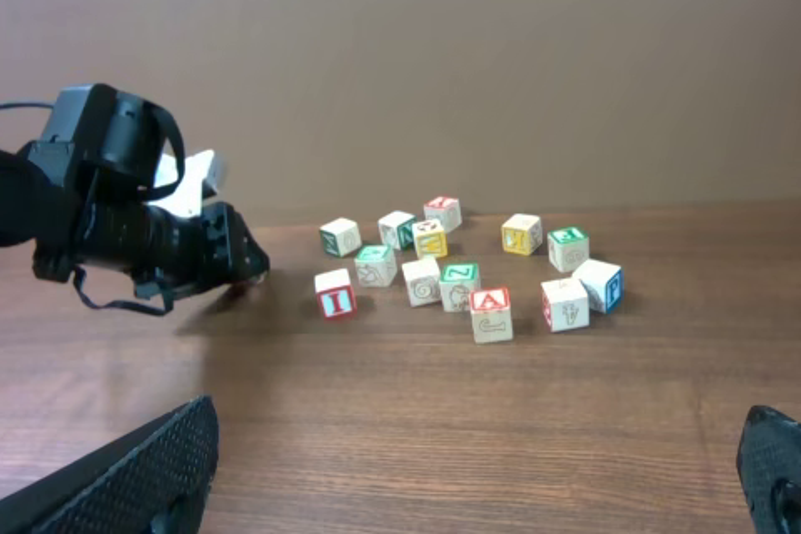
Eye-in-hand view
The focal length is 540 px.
> If something were placed exactly halfway between the stray cube seen at (601, 276) and the green-faced cube seen at (459, 281), would it appear to the right of the stray cube seen at (601, 276)?
No.
> A lid slides in horizontally and hides the stray cube seen at (601, 276) only after hiding the green-faced cube seen at (459, 281). From which side of the image does it enter: left or right?
Left.
